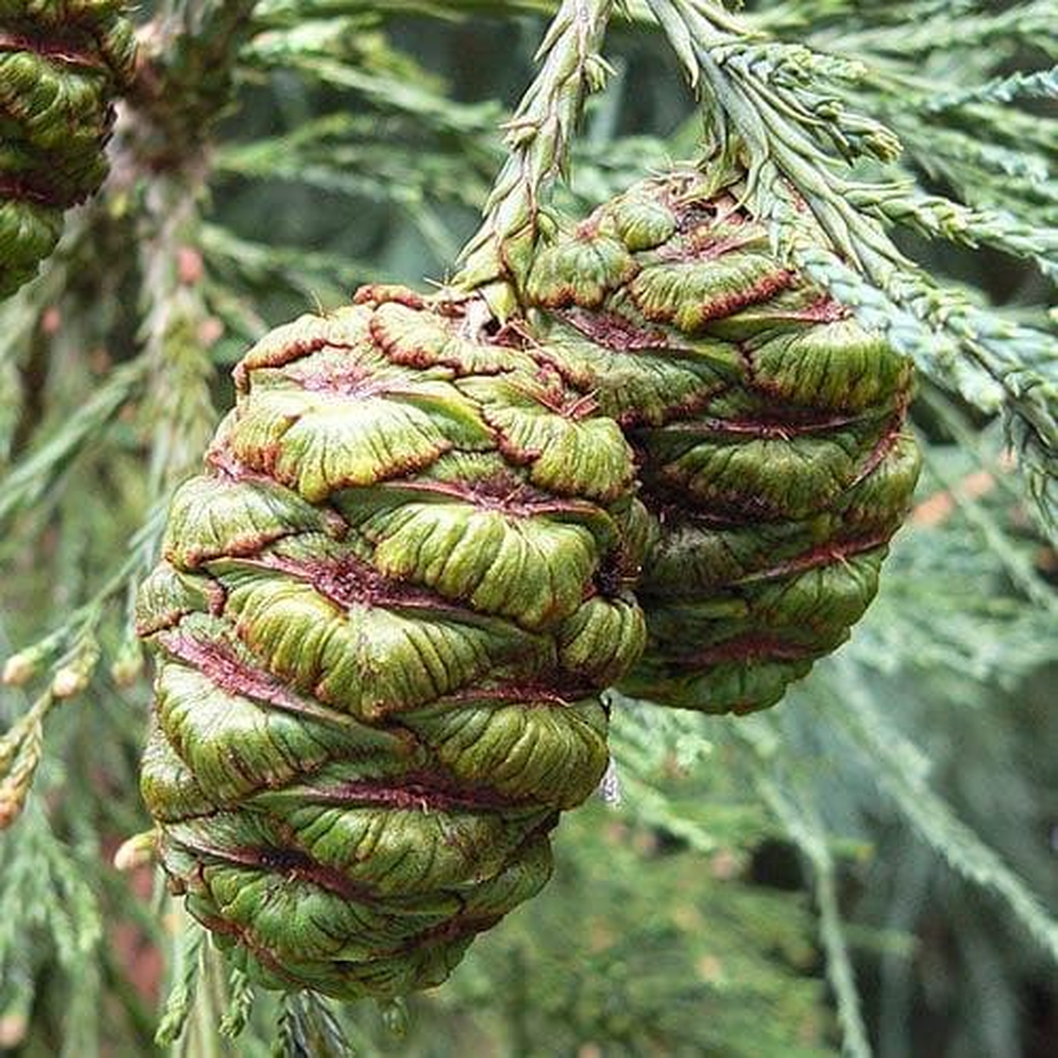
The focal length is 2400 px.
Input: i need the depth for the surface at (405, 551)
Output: 18.8 centimetres
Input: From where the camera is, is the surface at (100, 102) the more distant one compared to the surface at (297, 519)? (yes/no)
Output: yes
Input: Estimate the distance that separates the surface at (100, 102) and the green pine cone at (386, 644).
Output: 7.2 centimetres
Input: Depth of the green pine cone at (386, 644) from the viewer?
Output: 18.7 centimetres
